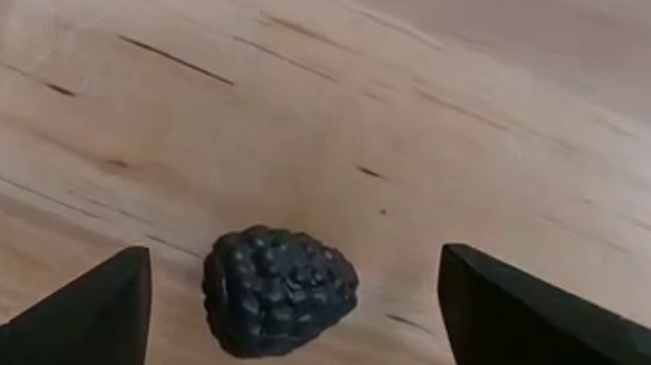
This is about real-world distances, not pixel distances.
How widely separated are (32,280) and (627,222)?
115mm

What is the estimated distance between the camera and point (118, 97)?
103 millimetres

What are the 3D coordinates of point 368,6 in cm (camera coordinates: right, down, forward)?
(0.7, -2.9, 10.1)

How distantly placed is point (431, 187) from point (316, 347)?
0.04 meters

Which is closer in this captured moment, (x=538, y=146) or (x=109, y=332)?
(x=109, y=332)

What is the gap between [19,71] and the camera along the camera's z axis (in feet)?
0.33

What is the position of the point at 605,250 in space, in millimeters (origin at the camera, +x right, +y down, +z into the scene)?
(52, 13, 122)

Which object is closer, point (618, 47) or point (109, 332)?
point (109, 332)

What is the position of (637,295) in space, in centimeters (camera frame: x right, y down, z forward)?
(6.0, 2.2, 12.7)

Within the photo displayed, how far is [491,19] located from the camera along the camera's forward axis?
0.339 ft

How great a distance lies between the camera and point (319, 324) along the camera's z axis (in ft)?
0.35

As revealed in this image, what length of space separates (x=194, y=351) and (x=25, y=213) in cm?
4.5

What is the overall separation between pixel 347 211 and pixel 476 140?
26 mm

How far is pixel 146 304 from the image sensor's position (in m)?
0.10

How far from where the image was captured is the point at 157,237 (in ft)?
0.38

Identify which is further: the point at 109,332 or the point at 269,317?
the point at 269,317

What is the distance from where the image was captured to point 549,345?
0.08 metres

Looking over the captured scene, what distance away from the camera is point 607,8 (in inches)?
4.11

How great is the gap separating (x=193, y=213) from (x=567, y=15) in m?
0.07

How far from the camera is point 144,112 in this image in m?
0.10
